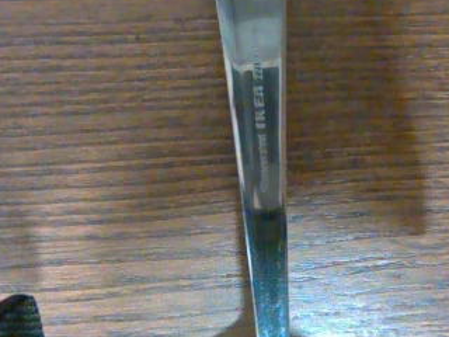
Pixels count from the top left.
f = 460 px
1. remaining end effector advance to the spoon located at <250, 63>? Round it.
About 3 centimeters.
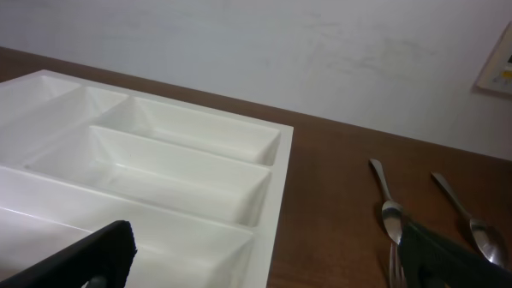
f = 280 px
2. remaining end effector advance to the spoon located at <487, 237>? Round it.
About 19 centimeters.
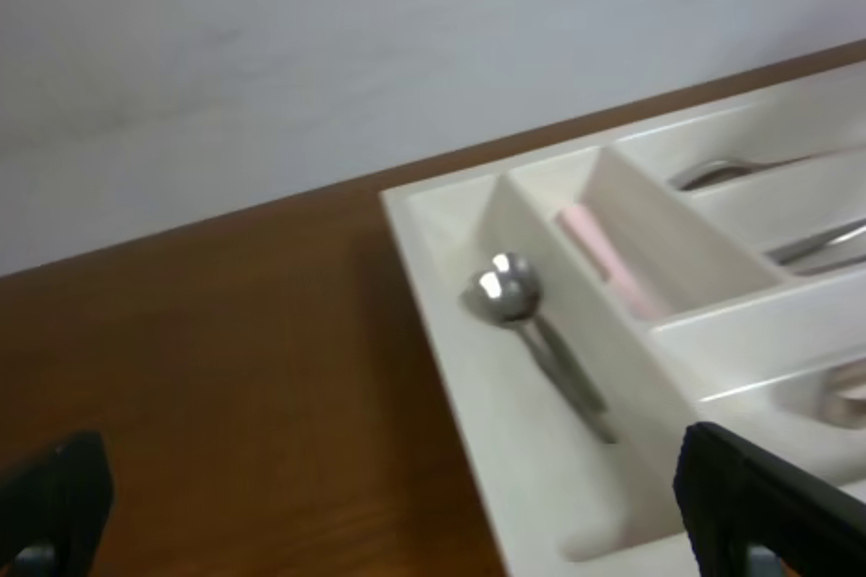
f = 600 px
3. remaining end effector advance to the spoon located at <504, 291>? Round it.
About 26 centimeters.
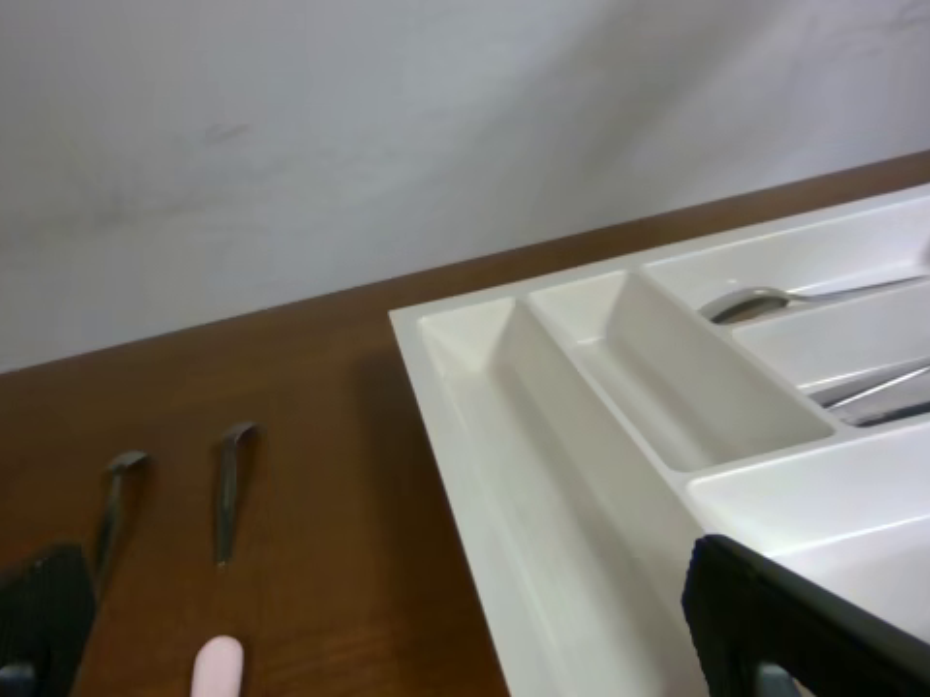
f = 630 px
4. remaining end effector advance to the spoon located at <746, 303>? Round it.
About 35 centimeters.
